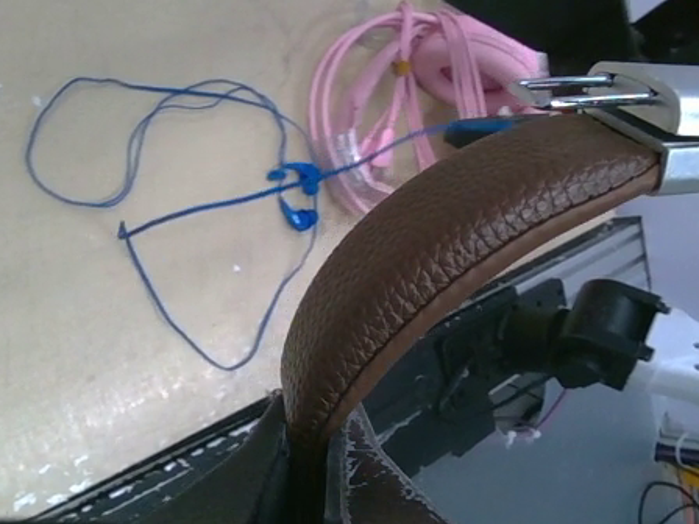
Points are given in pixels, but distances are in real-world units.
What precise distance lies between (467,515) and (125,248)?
40.2 cm

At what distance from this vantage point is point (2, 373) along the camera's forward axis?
38.2 centimetres

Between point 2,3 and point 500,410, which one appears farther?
point 500,410

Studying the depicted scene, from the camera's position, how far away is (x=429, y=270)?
0.105 metres

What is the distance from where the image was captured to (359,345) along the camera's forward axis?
10.7cm

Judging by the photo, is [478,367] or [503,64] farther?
[478,367]

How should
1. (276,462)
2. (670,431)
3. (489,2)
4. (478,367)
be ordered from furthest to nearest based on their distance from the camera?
1. (670,431)
2. (478,367)
3. (489,2)
4. (276,462)

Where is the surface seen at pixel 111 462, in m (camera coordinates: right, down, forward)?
(-0.151, 0.127, 0.420)

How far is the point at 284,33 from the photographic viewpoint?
0.514 meters

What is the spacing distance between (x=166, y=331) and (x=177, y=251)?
2.11 inches

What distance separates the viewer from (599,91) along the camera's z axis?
111 mm

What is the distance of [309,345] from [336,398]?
0.011 m

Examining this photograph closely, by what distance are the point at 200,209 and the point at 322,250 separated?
0.108 meters

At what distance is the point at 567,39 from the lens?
0.352 metres

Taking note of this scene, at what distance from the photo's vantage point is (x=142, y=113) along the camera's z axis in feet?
1.449

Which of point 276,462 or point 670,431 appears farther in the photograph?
point 670,431

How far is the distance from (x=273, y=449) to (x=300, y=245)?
16.42 inches

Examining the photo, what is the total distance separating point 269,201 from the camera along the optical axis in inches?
19.74

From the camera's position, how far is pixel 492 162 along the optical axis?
0.110 m

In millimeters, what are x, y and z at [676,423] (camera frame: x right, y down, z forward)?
(430, 213, 863)

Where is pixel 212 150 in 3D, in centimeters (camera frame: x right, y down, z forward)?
(-9.5, -7.7, 47.3)

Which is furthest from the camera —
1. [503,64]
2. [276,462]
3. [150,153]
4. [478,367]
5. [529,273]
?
[529,273]

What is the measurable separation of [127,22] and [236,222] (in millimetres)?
147
